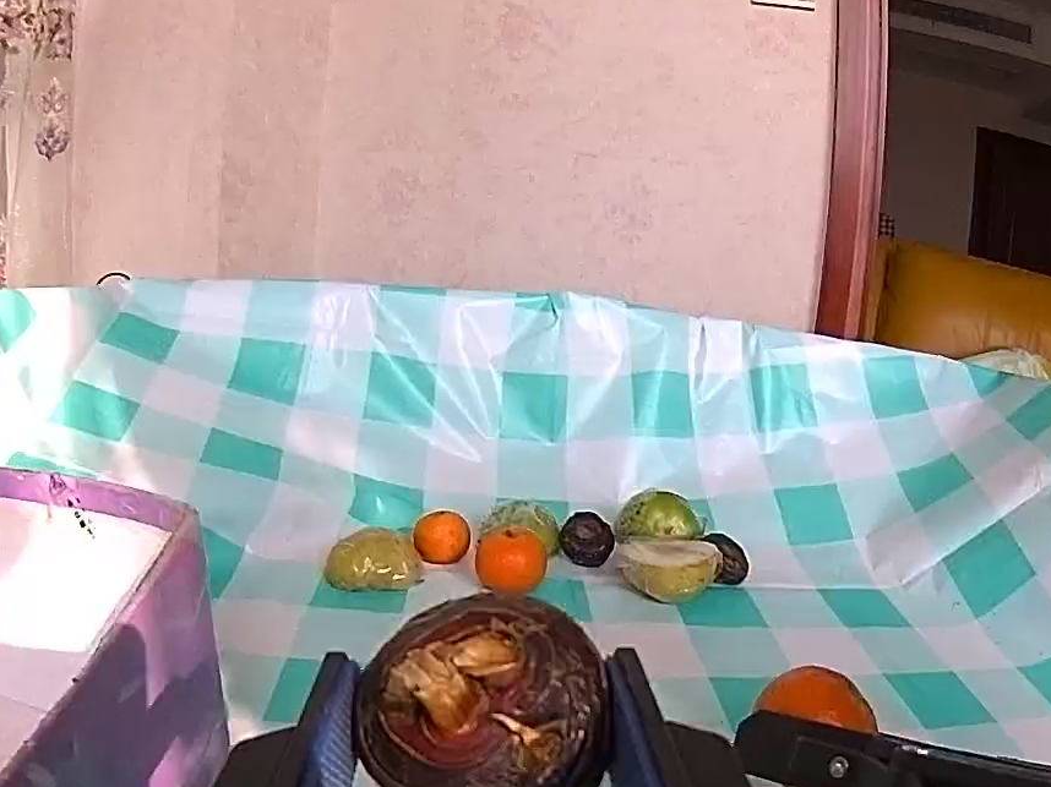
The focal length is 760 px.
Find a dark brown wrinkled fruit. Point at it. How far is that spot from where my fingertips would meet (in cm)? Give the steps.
Where the fingertips would meet: pixel (484, 684), depth ≈ 13.1 cm
Dark brown wrinkled fruit: pixel (484, 723), depth ≈ 10.6 cm
Ahead = object depth - fingertip depth = 10.6 - 13.1 = -2.5 cm
Right of the fingertips ≈ 0.0 cm
Down from the fingertips ≈ 0.0 cm
Distance = sqrt(ahead^2 + right^2 + down^2) = sqrt((-2.5)^2 + 0.0^2 + 0.0^2) = 2.5 cm
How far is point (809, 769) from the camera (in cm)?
17.1
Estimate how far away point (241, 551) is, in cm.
48.7
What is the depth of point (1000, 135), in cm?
343.1
